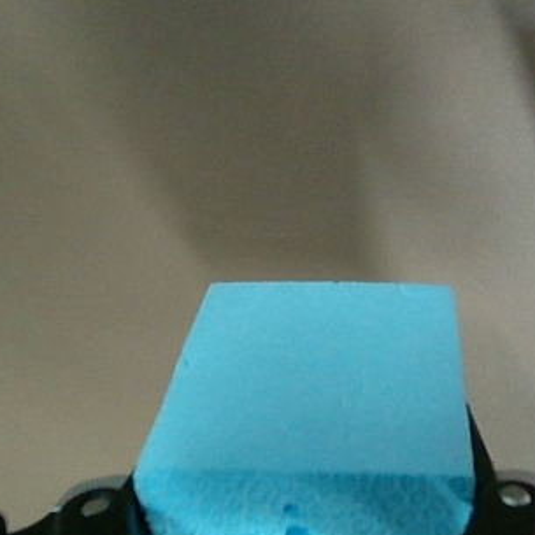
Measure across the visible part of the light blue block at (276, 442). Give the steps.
Real size ~ 5.6 cm
Edges: (146, 442), (469, 442)
Size in the image = 469 - 146 = 323 px
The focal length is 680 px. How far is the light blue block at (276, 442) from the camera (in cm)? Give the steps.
Distance = focal length * real size / size in the image = 680 * 5.6 / 323 = 11.8 cm
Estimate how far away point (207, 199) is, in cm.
25.6
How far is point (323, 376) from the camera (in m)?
0.131
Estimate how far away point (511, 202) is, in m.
0.236
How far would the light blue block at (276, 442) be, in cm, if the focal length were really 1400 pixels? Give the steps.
Distance = focal length * real size / size in the image = 1400 * 5.6 / 323 = 24.3 cm
